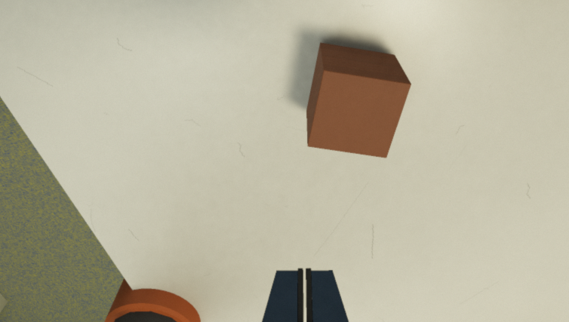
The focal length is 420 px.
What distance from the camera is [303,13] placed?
10.28 inches

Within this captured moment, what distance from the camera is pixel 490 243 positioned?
36.0 centimetres

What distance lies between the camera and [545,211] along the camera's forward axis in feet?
1.11

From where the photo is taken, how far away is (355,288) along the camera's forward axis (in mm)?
396

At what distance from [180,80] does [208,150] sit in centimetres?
5.7

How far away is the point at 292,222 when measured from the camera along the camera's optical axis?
35.4 cm

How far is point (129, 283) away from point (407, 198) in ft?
0.88

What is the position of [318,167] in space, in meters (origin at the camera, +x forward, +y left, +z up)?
(0.323, -0.026, -0.005)

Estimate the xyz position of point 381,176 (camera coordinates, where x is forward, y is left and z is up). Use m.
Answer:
(0.326, -0.075, -0.012)

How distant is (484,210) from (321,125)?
0.585 feet

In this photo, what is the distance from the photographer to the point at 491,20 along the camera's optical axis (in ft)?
0.85

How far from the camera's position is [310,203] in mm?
343

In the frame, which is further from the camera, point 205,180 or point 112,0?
point 205,180

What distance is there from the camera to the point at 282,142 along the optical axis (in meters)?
0.31

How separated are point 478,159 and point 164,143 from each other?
0.23 meters

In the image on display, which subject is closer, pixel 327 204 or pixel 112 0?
pixel 112 0
